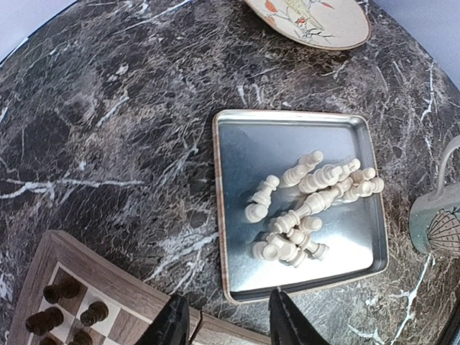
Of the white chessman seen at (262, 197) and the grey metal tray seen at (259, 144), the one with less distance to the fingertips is the white chessman.
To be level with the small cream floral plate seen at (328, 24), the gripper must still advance 27.2 centimetres.
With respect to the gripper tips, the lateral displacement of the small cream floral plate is 13.9 centimetres to the right.
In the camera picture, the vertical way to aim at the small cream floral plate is up.
